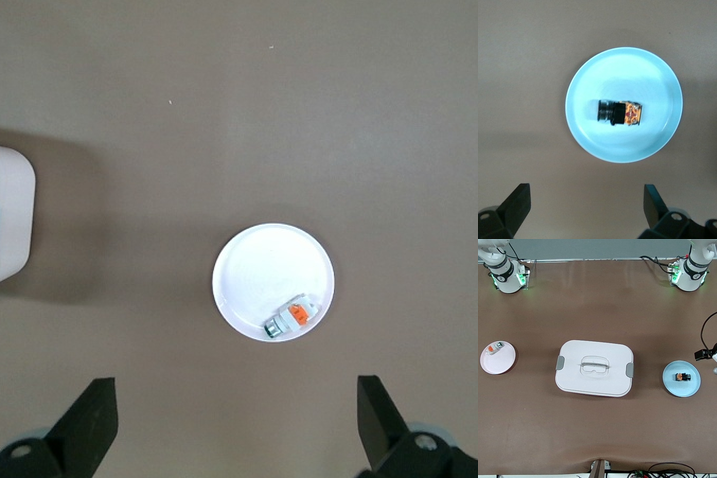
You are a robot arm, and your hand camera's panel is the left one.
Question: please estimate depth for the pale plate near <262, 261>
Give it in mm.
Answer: 626 millimetres

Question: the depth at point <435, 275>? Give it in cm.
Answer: 61.6 centimetres

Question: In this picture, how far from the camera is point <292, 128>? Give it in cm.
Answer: 60.3 centimetres

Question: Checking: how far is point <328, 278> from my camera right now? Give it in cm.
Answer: 62.1 centimetres

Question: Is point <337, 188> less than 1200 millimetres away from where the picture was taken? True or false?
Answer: true

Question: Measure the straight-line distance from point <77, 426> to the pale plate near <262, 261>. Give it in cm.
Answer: 51.2 centimetres

